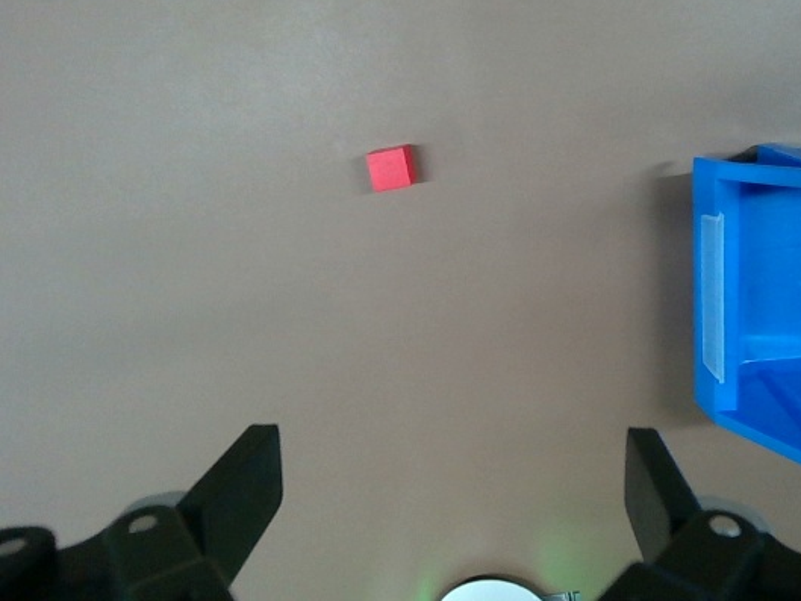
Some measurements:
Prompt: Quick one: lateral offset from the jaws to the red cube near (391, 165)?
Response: 7.9 cm left to line up with the red cube near (391, 165).

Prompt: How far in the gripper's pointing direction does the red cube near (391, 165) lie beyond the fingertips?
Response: Estimated 38.2 cm.

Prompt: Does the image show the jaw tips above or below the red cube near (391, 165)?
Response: In the image, the jaw tips are below the red cube near (391, 165).

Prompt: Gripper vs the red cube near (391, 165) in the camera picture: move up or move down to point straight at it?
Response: It has to go up to point at the red cube near (391, 165).

